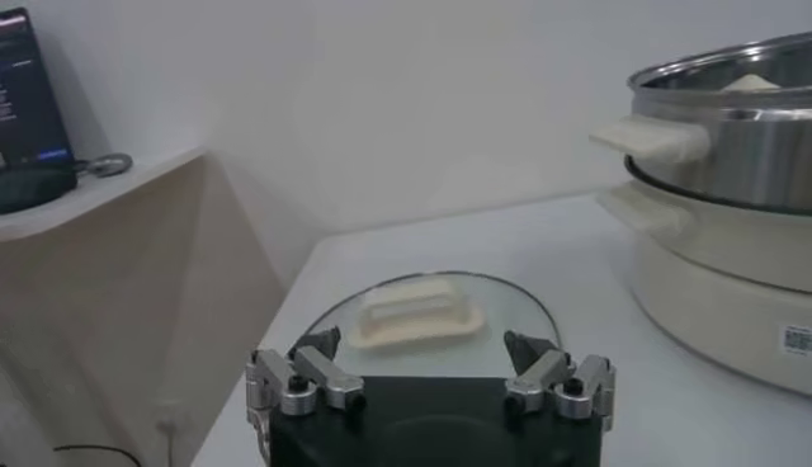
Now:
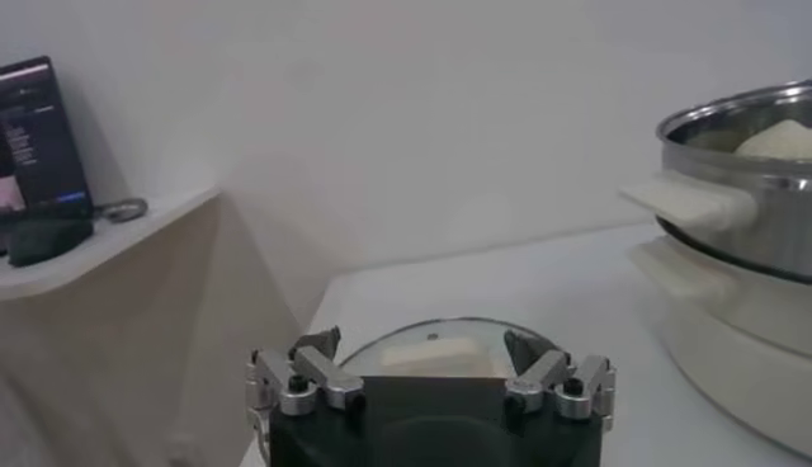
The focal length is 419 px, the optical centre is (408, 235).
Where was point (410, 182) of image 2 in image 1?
[395, 144]
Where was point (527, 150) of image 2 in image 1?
[509, 114]
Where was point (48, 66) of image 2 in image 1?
[25, 18]
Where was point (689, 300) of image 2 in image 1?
[649, 233]
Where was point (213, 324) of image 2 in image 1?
[199, 287]
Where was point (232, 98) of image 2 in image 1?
[217, 57]
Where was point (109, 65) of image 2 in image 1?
[90, 19]
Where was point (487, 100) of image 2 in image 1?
[471, 64]
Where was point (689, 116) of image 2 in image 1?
[659, 71]
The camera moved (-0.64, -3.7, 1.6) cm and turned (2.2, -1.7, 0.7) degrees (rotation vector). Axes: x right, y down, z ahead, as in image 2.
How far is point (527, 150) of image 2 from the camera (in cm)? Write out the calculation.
In image 1: (509, 114)
Lens distortion: small
Without the rotation = (509, 114) rotated by (-2.2, 1.7, -0.7) degrees = (520, 129)
Disparity in y = 129 - 150 = -21 px
Pixels from centre = 129 - 235 = -106 px
Depth = (focal length * move down - pixels from centre * move ahead) / disparity = (419 * (-3.7) - (-106) * 1.6) / (-21) = (-1550.3 - (-169.6)) / (-21) = -1380.7 / (-21) = 65.7 cm
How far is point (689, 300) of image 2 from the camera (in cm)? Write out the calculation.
In image 1: (649, 233)
Lens distortion: small
Without the rotation = (649, 233) rotated by (-2.2, 1.7, -0.7) degrees = (666, 246)
Disparity in y = 246 - 300 = -54 px
Pixels from centre = 246 - 235 = 11 px
Depth = (focal length * move down - pixels from centre * move ahead) / disparity = (419 * (-3.7) - 11 * 1.6) / (-54) = (-1550.3 - 17.6) / (-54) = -1567.9 / (-54) = 29.0 cm
